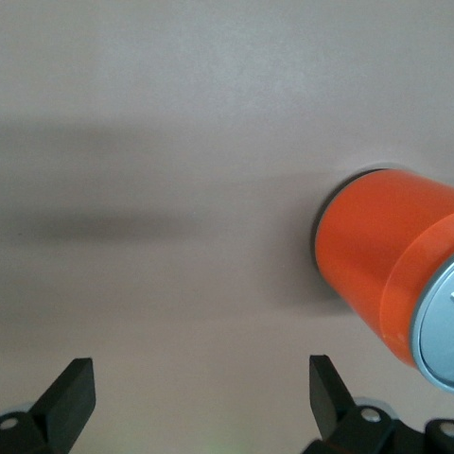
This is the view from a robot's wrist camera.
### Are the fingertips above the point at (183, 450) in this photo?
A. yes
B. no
A

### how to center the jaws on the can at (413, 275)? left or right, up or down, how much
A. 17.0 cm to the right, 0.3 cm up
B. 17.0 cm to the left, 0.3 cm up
A

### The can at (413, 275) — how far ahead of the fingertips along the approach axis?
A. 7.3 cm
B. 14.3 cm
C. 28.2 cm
B

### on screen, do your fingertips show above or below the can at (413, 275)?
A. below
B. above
A

